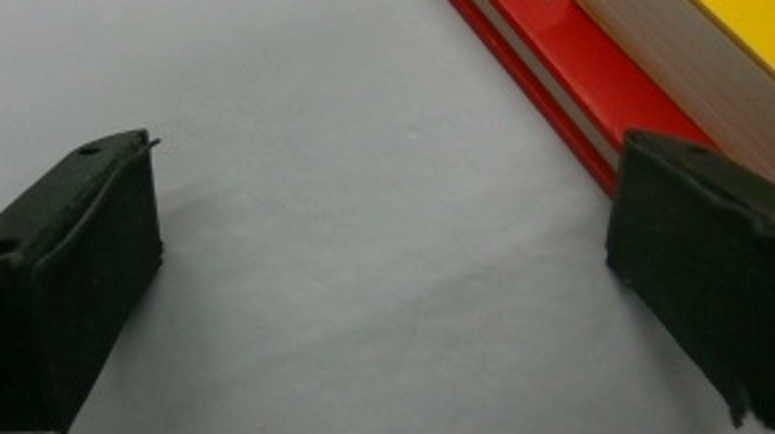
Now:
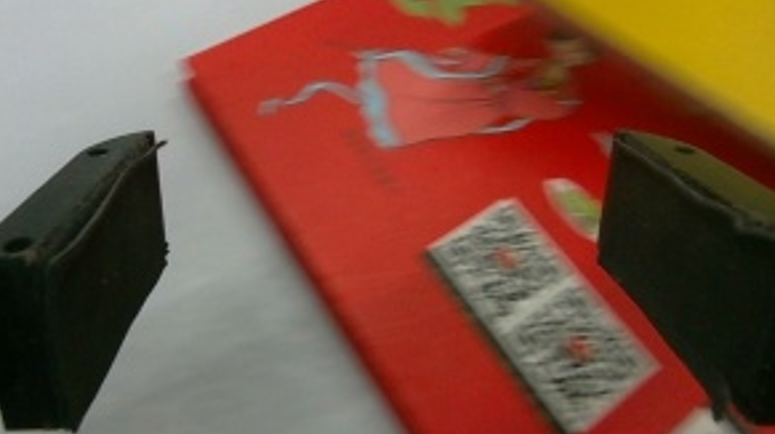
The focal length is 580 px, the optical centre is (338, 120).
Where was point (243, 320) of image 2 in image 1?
[533, 230]
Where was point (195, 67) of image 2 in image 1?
out of view
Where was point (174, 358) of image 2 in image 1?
[457, 265]
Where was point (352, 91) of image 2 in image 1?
out of view
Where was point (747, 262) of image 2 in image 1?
on the gripper
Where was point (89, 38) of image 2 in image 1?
out of view
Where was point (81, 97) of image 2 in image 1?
out of view
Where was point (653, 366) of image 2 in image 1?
out of view
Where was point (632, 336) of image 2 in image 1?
out of view
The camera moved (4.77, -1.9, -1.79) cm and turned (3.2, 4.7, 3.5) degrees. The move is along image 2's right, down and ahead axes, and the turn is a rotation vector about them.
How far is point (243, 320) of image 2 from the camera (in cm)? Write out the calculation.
In image 1: (533, 230)
Lens distortion: small
Corrected for the turn = (533, 230) rotated by (-3.2, -4.7, -3.5) degrees = (490, 250)
Shift in x = 490 − 243 = 247 px
Pixels from centre = 490 − 338 = 152 px
Depth = (focal length × move right − pixels from centre × move ahead) / shift = (580 × 4.77 − 152 × (-1.79)) / 247 = (2766.6 − (-272.08)) / 247 = 3038.68 / 247 = 12.3 cm
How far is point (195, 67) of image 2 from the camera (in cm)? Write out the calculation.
In image 1: out of view, so can't triangulate
Estimated depth ≈ 14.4 cm
